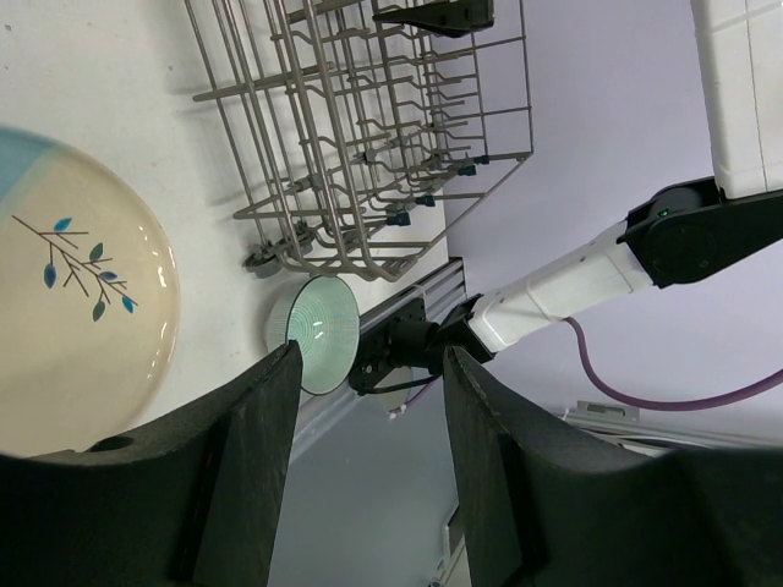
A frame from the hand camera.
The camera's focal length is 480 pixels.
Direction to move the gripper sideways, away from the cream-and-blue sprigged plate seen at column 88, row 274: right.
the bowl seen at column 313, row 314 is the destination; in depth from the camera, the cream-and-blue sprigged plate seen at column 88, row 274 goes farther
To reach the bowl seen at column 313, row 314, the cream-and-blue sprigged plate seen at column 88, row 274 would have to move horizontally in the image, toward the right.
